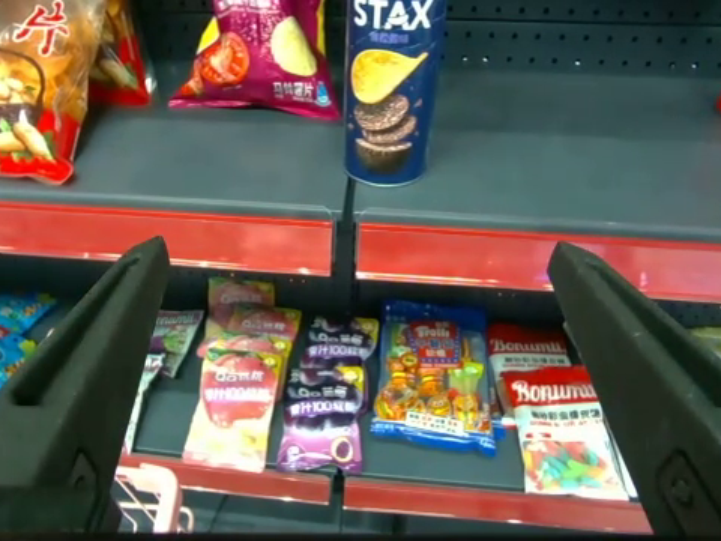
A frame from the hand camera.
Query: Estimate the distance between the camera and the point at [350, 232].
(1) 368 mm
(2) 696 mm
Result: 1
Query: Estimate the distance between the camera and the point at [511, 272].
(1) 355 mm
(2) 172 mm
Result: 1
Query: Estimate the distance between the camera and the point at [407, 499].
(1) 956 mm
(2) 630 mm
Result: 2
